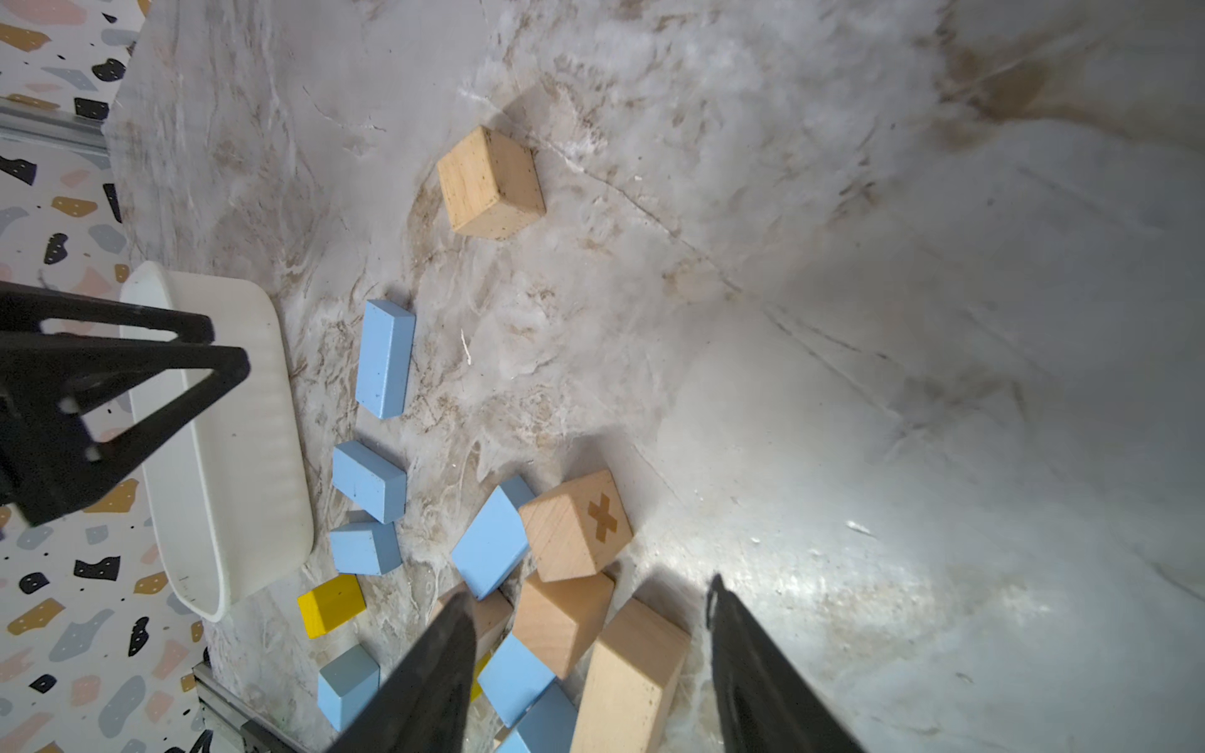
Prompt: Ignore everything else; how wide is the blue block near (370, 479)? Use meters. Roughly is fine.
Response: 0.03 m.

